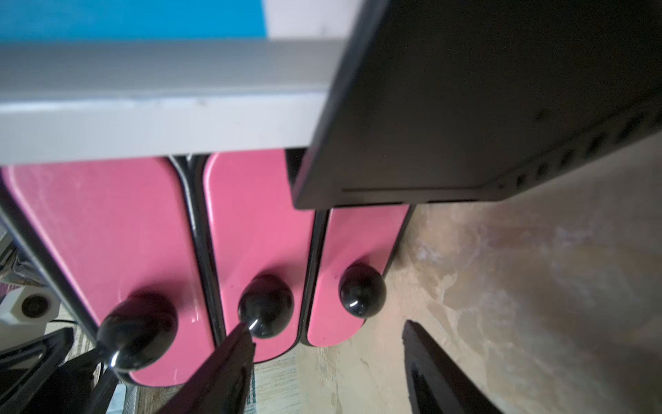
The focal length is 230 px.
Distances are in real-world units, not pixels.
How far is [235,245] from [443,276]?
11.3cm

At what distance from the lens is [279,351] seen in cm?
18.1

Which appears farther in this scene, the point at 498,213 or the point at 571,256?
the point at 498,213

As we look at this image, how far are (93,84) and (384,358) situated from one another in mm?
224

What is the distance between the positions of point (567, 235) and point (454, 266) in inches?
1.98

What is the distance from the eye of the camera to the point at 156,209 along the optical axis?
9.3cm

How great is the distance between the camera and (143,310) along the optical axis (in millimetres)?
109

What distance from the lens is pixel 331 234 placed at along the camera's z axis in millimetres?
133

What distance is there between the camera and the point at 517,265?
0.095m

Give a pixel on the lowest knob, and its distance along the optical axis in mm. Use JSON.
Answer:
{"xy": [362, 291], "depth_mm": 142}

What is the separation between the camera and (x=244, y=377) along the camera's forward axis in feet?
0.287

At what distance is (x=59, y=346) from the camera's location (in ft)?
0.548

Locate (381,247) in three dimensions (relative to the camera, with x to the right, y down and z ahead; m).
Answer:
(0.036, 0.025, 0.152)

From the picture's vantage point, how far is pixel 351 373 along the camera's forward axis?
26.0 centimetres

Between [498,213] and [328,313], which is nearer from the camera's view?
[498,213]

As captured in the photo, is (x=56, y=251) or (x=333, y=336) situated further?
(x=333, y=336)

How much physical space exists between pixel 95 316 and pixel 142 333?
0.032 m

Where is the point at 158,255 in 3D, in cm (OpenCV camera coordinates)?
(-7.6, 2.1, 10.6)
